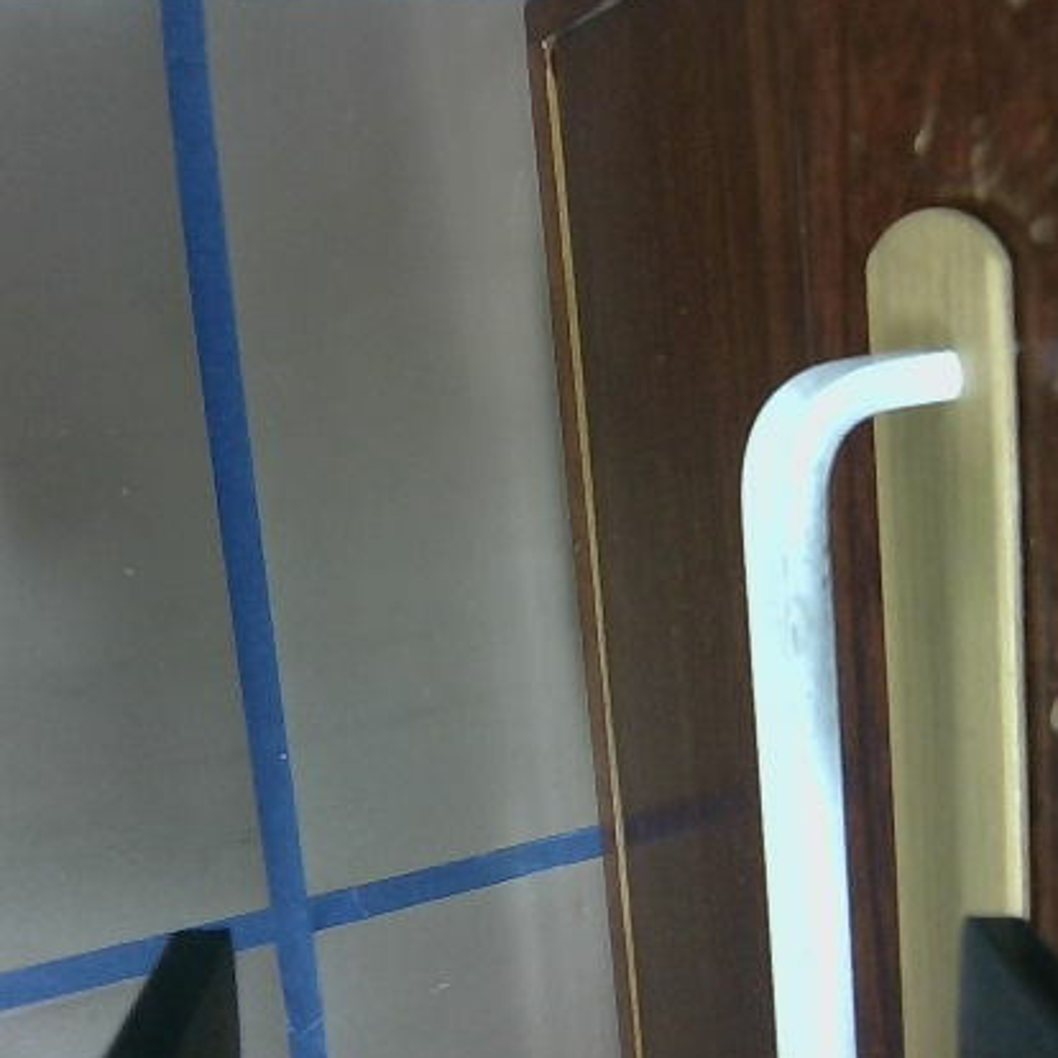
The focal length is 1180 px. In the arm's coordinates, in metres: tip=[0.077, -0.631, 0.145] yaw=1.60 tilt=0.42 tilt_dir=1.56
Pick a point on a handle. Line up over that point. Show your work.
Handle: at (793, 747)
Spot straight below the gripper: (294, 672)
Offset right in the image ≈ 0.038 m
Offset up in the image ≈ 0.021 m, after correcting for the viewing angle (in raw pixels, the point is below the landing spot)
Image right, in the arm's axes = (cos(yaw), sin(yaw)) = (cos(1.60), sin(1.60)) = (-0.029, 1.000)
Image up, in the arm's axes = (-sin(yaw), cos(yaw)) = (-1.000, -0.029)
Move = offset right × image right + offset up × image up = 0.038 × (-0.029, 1.000) + 0.021 × (-1.000, -0.029) = (-0.022, 0.037) m
New position = tip + move = (0.077, -0.631) + (-0.022, 0.037) = (0.055, -0.594) m
Distance to move = √((-0.022)² + 0.037²) = 0.043 m
Lined up already (within 0.02 m)? 0.043 ≥ 0.02, so no
